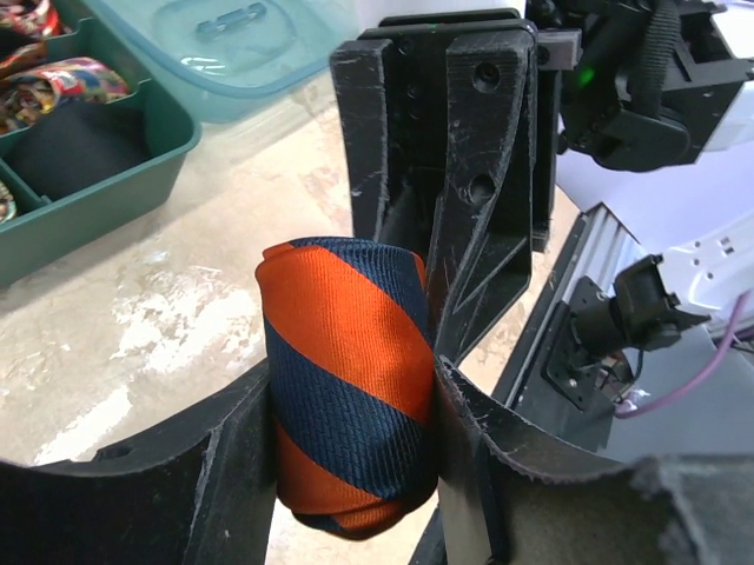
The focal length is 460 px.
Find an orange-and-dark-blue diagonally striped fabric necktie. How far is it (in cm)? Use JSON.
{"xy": [344, 300], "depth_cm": 10.8}
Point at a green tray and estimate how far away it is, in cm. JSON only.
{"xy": [48, 230], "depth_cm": 27.6}
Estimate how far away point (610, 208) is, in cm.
76.8
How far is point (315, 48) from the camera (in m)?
0.563
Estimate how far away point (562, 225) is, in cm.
69.5
